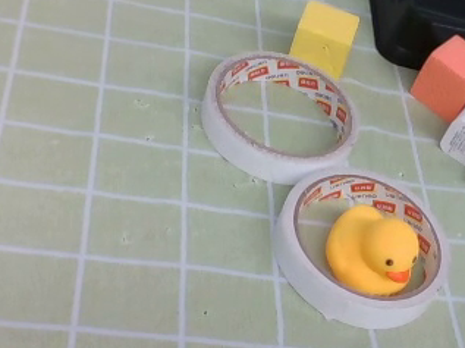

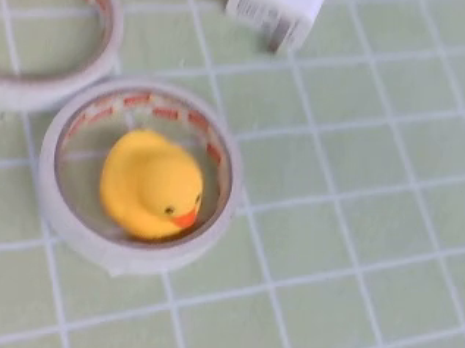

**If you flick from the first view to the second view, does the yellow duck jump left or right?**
Left

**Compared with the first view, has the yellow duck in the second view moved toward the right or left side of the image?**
Left

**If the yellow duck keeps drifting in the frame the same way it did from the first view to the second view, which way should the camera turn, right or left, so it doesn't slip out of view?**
Left

